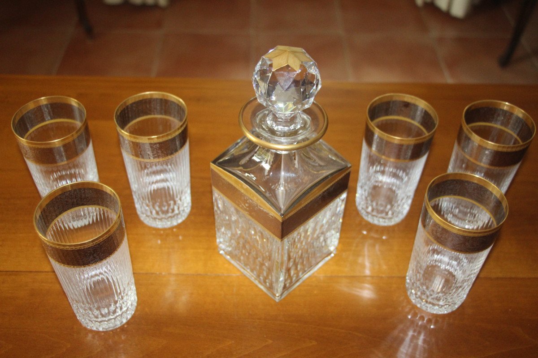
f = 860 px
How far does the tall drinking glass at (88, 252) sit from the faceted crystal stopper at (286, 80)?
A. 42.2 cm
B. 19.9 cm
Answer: B
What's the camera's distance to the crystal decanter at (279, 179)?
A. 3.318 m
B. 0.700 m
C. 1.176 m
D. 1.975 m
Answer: B
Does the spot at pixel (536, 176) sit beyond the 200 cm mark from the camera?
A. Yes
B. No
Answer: B
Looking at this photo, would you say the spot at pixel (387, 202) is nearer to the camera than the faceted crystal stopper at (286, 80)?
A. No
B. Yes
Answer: A
